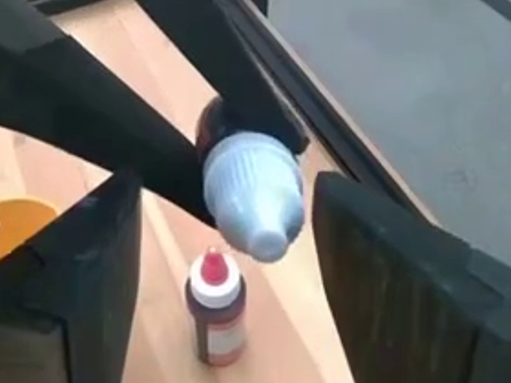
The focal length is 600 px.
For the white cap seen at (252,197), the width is 2 cm.
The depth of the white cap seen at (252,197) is 10 cm.
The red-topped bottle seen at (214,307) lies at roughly 32 cm from the camera.
